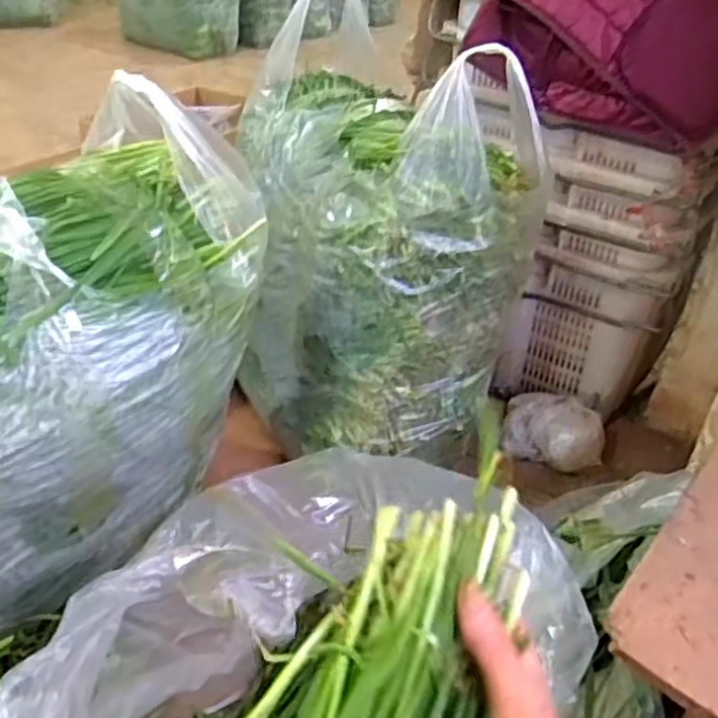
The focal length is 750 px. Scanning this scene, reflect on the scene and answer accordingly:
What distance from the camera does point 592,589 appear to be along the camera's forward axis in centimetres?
87.6

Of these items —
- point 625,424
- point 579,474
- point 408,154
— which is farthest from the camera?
point 625,424

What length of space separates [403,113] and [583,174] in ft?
1.054

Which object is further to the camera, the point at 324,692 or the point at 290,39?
the point at 290,39

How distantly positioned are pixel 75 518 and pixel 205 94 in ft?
5.279

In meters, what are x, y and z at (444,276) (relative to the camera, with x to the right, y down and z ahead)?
(0.115, -0.112, 0.995)

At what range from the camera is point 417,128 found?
0.926m

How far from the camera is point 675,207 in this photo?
44.30 inches

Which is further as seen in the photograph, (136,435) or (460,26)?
(460,26)

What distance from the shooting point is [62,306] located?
27.80 inches

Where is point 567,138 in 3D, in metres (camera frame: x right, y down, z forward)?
(0.334, -0.353, 1.162)

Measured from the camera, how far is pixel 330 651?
1.206 ft

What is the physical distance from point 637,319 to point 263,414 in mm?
659

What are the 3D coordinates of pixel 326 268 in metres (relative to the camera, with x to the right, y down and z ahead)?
(-0.044, -0.126, 1.017)

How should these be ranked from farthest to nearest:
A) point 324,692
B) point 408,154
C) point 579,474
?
point 579,474 → point 408,154 → point 324,692

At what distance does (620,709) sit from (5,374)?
2.151 ft

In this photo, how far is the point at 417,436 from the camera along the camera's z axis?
3.746ft

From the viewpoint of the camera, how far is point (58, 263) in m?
0.729

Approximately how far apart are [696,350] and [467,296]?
0.571 m

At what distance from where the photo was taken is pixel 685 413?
1419 millimetres

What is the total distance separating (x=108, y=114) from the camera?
881mm

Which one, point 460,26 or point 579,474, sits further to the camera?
point 579,474

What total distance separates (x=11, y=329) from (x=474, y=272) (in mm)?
586
